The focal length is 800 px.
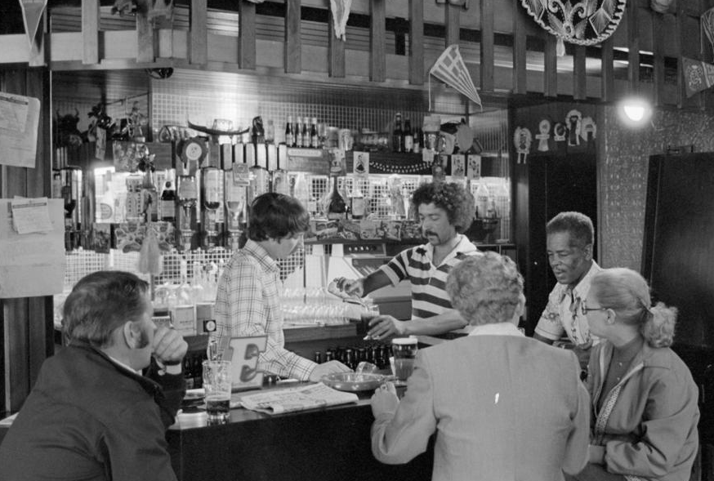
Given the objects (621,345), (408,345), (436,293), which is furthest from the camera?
(436,293)

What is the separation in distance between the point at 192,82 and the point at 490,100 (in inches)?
99.6

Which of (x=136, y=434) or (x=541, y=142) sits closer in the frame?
(x=136, y=434)

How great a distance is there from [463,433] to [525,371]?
0.27m

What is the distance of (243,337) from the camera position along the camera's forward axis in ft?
10.8

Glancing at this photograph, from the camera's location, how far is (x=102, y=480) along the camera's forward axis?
214cm

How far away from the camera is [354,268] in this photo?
263 inches

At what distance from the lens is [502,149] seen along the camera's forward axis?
743 cm

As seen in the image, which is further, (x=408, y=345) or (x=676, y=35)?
(x=676, y=35)

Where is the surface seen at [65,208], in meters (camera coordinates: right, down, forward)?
(-2.20, -0.24, 6.17)

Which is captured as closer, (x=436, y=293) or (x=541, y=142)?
(x=436, y=293)

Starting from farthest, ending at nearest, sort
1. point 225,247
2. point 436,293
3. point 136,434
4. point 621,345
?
1. point 225,247
2. point 436,293
3. point 621,345
4. point 136,434

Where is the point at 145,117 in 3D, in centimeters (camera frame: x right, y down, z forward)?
(-159, -93, 608)

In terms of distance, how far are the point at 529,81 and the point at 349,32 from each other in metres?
2.22

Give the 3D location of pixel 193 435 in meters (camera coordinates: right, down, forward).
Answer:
(-0.57, 0.69, 2.86)

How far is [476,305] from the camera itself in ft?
8.43

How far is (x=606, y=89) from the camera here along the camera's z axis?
15.0ft

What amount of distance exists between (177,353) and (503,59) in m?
4.47

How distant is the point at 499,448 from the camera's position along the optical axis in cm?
242

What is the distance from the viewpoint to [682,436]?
108 inches

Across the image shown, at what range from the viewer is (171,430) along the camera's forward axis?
9.37 ft

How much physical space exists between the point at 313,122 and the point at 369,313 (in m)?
1.61

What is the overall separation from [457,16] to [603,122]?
2841 mm
